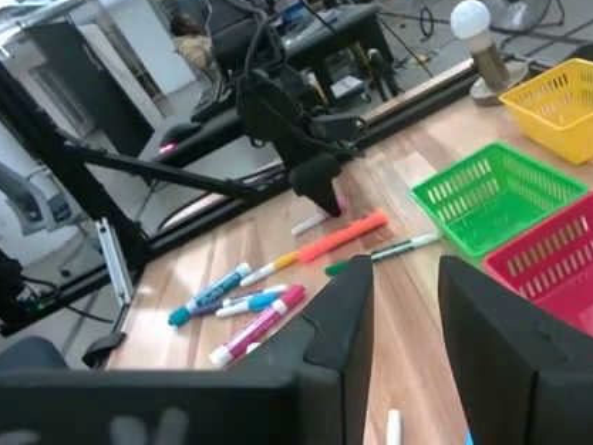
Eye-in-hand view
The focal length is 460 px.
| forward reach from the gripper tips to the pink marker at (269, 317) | 32.0 centimetres |
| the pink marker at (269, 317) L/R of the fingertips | left |
